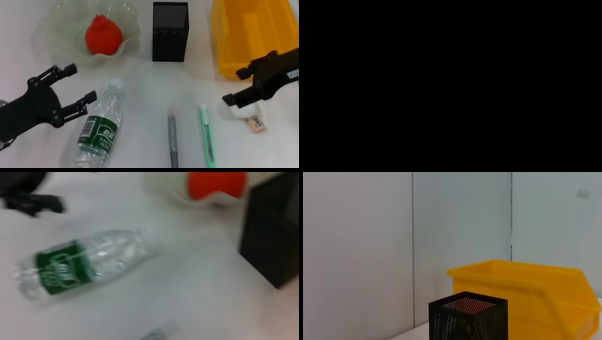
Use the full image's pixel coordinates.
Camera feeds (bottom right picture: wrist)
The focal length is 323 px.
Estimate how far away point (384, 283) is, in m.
0.568
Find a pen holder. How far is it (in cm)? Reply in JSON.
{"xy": [468, 323], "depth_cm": 36.2}
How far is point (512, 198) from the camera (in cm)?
94.7
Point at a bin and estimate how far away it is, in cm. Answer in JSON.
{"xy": [536, 307], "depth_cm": 46.0}
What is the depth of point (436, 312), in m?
0.387
